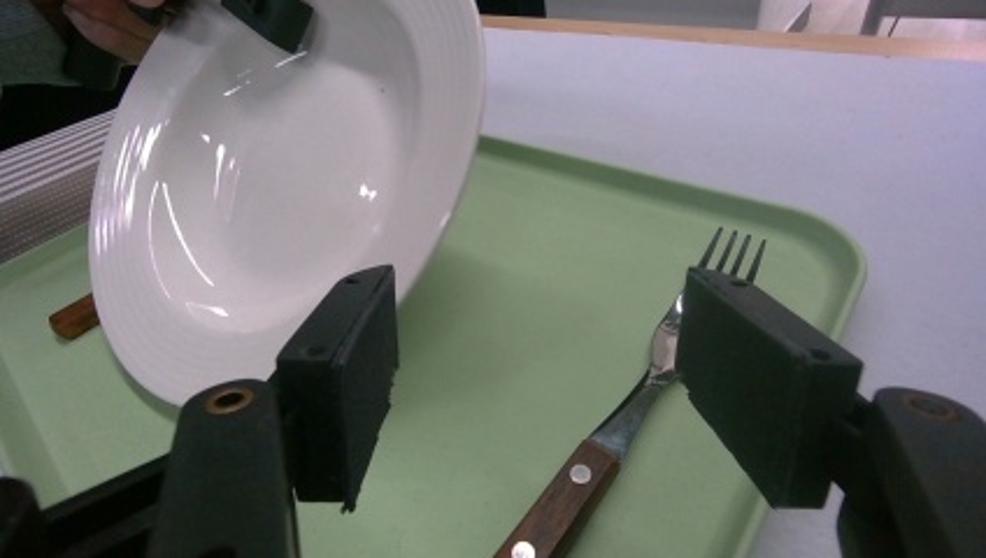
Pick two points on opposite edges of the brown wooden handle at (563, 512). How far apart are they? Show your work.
Actual size: about 1.4 cm
Edge pixels: (540, 495), (581, 526)
Size in pixels = sqrt((581 - 540)^2 + (526 - 495)^2) = 51 px
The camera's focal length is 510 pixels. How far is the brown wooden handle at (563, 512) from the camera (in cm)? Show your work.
Depth = focal length * actual size / size in pixels = 510 * 1.4 / 51 = 14.0 cm
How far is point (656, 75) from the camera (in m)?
0.376
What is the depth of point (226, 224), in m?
0.223
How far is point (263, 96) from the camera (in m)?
0.233
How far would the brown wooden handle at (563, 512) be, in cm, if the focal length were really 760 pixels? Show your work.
Depth = focal length * actual size / size in pixels = 760 * 1.4 / 51 = 20.9 cm
